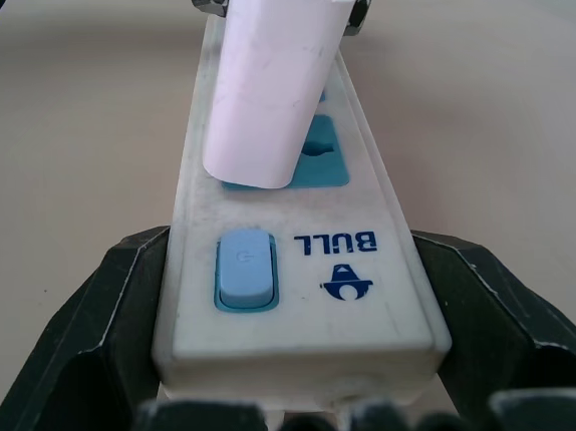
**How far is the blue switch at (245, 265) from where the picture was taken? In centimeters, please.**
8.0

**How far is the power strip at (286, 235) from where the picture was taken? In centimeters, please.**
8.8

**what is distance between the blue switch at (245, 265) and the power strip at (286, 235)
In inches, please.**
0.5

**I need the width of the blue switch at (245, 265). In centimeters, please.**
1.2

